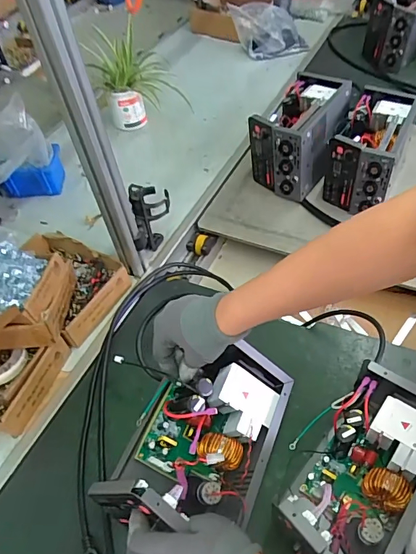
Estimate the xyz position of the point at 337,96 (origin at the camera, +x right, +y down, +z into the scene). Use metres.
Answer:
(0.304, -0.393, 1.042)

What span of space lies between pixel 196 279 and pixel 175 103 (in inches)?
22.95

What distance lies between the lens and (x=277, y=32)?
1.51 m

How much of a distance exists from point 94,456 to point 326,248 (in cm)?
47.0

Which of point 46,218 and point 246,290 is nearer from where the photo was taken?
point 246,290

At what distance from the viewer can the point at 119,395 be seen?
0.72 m

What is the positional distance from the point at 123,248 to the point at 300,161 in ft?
1.37

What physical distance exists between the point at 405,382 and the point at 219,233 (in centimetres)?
58.3

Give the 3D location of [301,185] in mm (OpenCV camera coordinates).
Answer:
(218, -192, 997)

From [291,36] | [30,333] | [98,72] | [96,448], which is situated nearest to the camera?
[96,448]

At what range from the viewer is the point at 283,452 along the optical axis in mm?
598

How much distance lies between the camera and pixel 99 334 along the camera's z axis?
821mm

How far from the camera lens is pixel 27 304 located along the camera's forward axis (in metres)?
0.69

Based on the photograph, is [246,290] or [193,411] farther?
[193,411]

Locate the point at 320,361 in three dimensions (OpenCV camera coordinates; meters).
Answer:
(0.201, 0.155, 0.718)

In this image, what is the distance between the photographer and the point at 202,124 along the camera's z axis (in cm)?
126.9

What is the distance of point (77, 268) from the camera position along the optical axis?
897 mm

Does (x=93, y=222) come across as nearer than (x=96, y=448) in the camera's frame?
No

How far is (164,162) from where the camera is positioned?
45.35 inches

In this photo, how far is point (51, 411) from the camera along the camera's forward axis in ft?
2.38

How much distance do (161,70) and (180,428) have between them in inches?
40.33

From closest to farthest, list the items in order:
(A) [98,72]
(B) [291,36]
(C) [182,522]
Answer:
(C) [182,522]
(A) [98,72]
(B) [291,36]

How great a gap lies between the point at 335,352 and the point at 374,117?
581 mm
